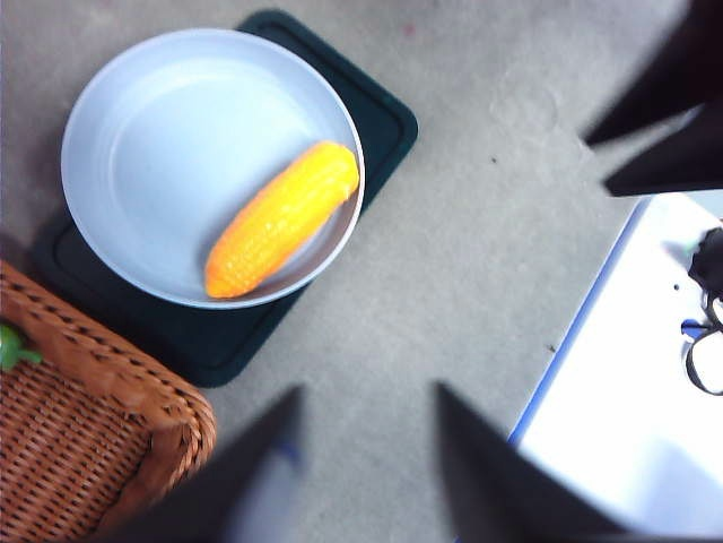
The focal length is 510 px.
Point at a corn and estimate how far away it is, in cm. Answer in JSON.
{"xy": [284, 216], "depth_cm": 34.5}
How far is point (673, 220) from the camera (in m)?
0.461
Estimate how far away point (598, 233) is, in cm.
44.6
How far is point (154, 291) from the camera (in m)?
0.332
